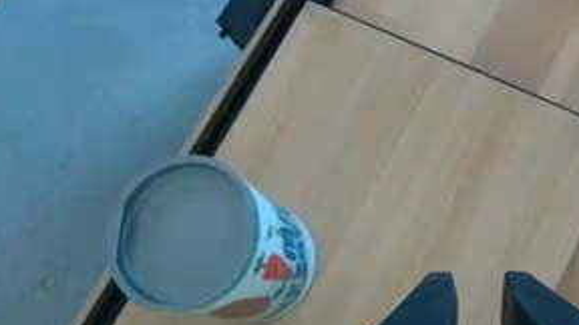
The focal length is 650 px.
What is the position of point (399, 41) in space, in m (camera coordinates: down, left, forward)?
(-0.068, -0.062, 0.363)

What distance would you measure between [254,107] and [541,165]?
0.16 meters

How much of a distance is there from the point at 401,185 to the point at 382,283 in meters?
0.05

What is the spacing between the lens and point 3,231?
57.66 inches

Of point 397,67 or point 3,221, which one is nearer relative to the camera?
point 397,67

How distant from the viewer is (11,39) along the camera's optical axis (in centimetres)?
162.4

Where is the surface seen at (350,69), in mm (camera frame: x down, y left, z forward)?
(-52, -35, 367)

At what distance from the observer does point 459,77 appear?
13.58 inches

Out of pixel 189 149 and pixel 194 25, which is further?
pixel 194 25

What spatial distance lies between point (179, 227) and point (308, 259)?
0.245 ft

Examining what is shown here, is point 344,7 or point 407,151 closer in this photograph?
point 407,151

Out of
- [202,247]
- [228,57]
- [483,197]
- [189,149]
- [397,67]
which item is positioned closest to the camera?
[202,247]

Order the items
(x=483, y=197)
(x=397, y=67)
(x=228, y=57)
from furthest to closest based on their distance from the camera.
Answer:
1. (x=228, y=57)
2. (x=397, y=67)
3. (x=483, y=197)

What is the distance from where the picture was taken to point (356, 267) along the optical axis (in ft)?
1.09

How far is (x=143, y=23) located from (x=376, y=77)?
124.3cm

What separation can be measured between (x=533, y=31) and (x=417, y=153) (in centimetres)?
12.3

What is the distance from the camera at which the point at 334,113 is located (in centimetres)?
36.2

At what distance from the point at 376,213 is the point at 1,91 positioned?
4.676 feet

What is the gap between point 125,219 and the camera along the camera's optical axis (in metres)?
0.29

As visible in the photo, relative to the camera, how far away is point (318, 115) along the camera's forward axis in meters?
0.36

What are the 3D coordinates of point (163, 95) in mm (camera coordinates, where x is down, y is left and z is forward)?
(-140, 254, 1446)

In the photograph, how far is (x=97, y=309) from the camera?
0.40 meters

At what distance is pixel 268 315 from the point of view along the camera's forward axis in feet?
1.08
